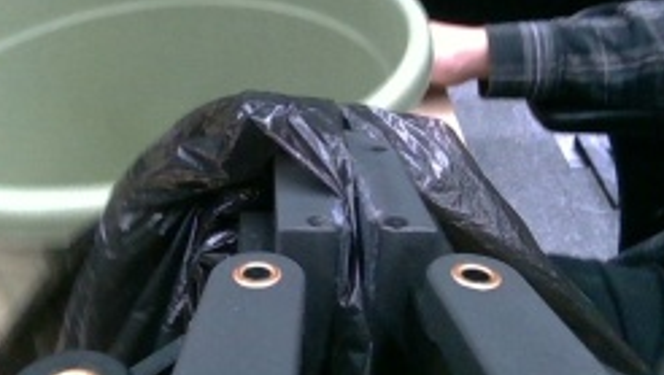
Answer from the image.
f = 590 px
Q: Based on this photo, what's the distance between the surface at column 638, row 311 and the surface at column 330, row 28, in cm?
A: The direct distance between the surface at column 638, row 311 and the surface at column 330, row 28 works out to 35.4 cm.
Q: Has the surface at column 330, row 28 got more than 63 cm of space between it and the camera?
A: No
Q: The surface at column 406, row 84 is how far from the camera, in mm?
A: The surface at column 406, row 84 lies at roughly 184 mm from the camera.
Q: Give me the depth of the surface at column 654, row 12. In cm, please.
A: The z-distance from the camera to the surface at column 654, row 12 is 50.4 cm.
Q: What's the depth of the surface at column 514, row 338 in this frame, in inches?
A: From where the picture was taken, the surface at column 514, row 338 is about 2.5 in away.
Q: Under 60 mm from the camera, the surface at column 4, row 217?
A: No
